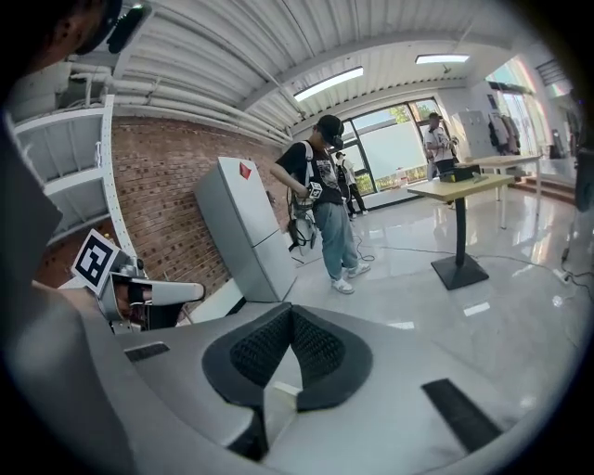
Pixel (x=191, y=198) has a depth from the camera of 4.3 feet.
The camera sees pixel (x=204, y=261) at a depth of 4.4 feet.
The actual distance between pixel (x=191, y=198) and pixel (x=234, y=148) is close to 4.0 feet.
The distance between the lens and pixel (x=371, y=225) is 7.8 feet.
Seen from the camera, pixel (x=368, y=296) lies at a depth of 3.3 feet.
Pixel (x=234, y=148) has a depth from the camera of 6.5 feet.
